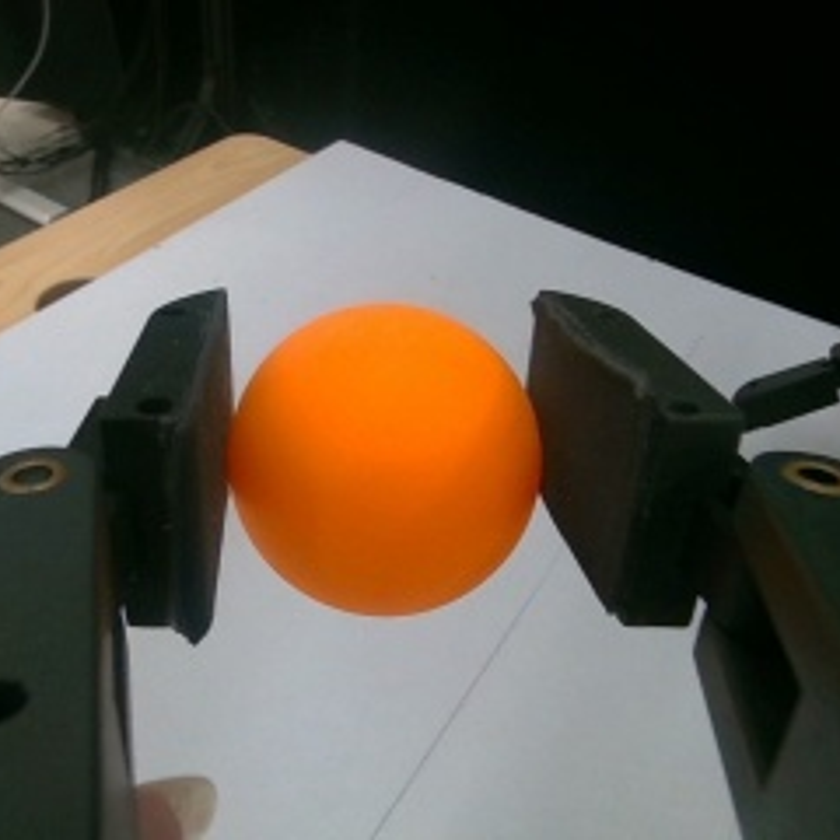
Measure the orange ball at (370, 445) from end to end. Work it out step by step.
Actual size ≈ 4.4 cm
Opposite edges: (275, 350), (493, 568)
Apparent size = √((493 - 275)² + (568 - 350)²) = 308 px
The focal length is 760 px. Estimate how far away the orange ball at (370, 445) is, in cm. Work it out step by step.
Distance from the camera = focal length · actual size / apparent size = 760 · 4.4 / 308 = 10.9 cm
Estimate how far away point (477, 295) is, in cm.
45.5
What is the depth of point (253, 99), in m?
1.57
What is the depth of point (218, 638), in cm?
28.3
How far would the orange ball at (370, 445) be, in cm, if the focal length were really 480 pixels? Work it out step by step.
Distance from the camera = focal length · actual size / apparent size = 480 · 4.4 / 308 = 6.9 cm
